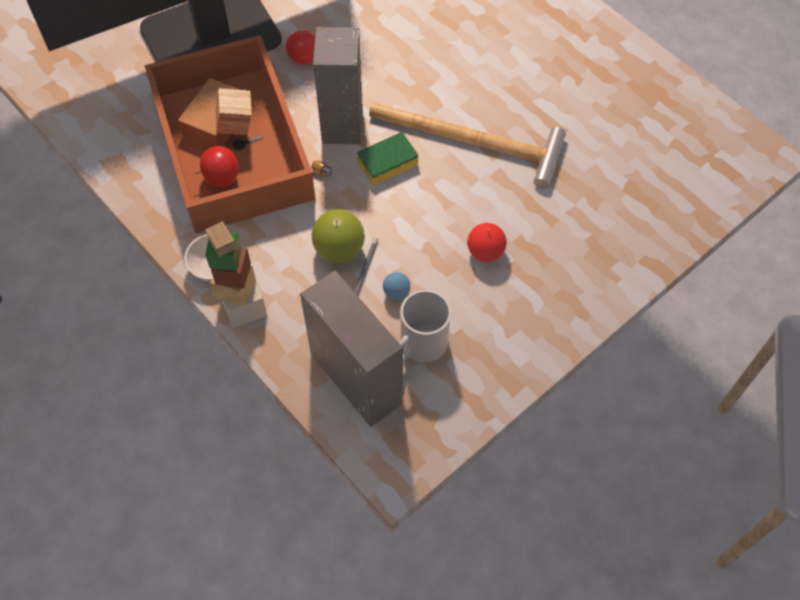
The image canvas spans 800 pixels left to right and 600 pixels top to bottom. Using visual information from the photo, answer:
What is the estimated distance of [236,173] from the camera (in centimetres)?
158.2

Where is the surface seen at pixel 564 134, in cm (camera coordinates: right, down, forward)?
(27.3, -27.5, 164.1)

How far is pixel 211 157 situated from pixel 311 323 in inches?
14.86

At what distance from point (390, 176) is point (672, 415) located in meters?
1.157

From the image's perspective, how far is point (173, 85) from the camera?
66.44 inches

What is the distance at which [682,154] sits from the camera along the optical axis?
1.647m

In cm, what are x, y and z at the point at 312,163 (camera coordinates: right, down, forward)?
(-14.3, -22.3, 161.4)

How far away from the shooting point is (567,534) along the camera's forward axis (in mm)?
2276

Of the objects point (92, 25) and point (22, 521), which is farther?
point (22, 521)

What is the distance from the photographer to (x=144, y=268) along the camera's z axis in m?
2.609

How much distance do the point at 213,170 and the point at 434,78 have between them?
1.415 ft

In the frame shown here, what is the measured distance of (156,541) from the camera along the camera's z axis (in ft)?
7.433

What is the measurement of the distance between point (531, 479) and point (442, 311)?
1016 mm

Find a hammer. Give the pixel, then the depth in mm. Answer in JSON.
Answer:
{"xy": [482, 139], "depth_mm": 1632}

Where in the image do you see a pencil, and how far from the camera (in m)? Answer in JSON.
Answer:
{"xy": [366, 265], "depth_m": 1.535}

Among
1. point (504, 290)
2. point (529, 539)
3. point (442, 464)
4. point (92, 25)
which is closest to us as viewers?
point (442, 464)

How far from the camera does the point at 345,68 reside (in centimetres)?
149.0

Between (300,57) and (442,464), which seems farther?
(300,57)

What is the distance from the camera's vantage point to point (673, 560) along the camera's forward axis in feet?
7.378
